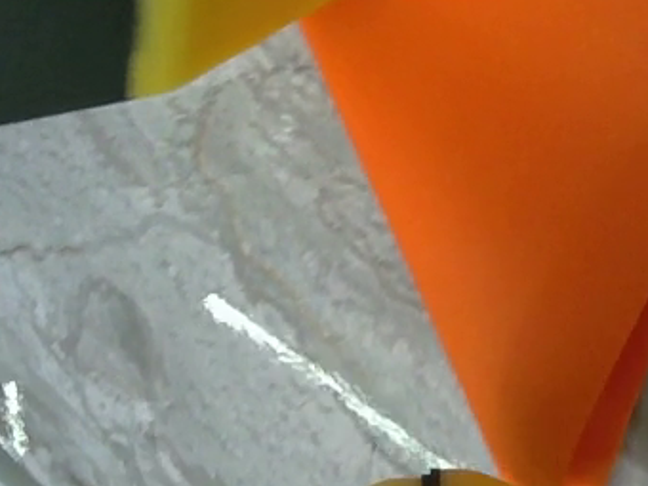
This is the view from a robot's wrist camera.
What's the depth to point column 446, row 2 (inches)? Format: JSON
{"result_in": 3.8}
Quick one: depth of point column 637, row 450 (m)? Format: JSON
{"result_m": 0.098}
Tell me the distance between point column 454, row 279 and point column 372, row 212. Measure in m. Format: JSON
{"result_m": 0.017}
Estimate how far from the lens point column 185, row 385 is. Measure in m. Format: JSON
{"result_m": 0.164}
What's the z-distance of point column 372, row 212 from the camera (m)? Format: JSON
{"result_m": 0.116}
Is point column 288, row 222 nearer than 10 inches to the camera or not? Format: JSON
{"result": true}
